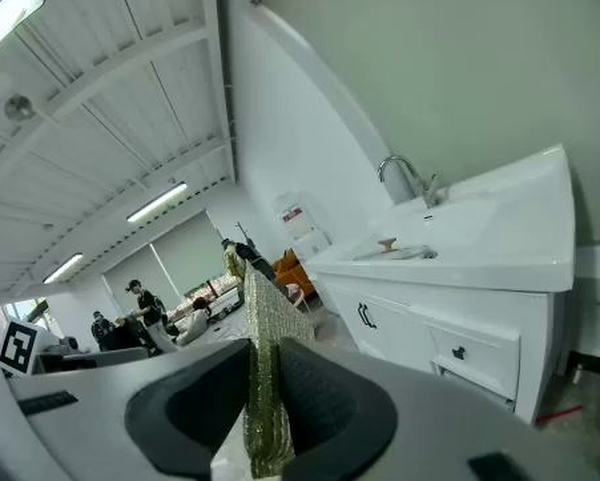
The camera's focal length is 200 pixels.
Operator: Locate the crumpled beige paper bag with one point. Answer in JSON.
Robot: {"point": null}
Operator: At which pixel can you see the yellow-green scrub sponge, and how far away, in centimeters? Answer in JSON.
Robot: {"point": [266, 401], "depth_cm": 9}
